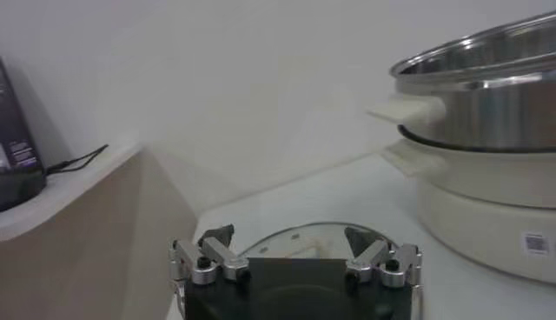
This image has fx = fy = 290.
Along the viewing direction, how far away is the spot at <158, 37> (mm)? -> About 561 mm from the camera.
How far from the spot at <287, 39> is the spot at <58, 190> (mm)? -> Somewhere around 475 mm.
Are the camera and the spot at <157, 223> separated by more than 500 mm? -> yes
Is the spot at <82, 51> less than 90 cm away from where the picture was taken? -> yes
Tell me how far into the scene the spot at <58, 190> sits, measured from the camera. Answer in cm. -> It's 41.2 cm away.
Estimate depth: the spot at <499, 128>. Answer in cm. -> Looks like 23.2 cm.
